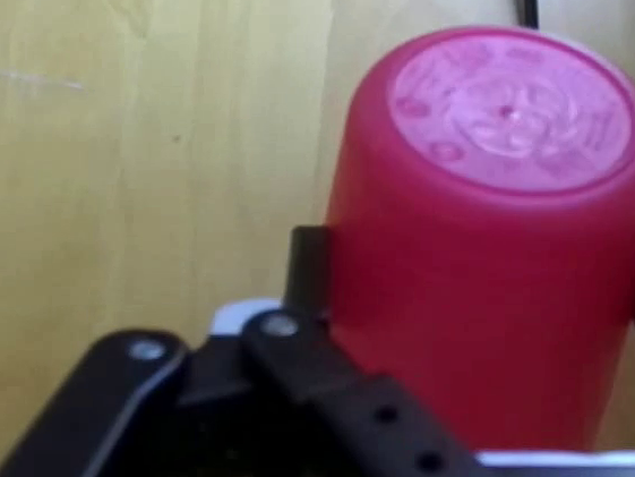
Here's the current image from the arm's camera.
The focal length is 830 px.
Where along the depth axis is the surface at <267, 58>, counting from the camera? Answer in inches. 10.7 inches
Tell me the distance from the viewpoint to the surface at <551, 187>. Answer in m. 0.130 meters
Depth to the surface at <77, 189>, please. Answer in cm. 26.0 centimeters
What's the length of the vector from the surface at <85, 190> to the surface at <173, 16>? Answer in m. 0.067 meters
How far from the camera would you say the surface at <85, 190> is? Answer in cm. 26.0 centimeters
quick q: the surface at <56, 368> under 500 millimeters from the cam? yes
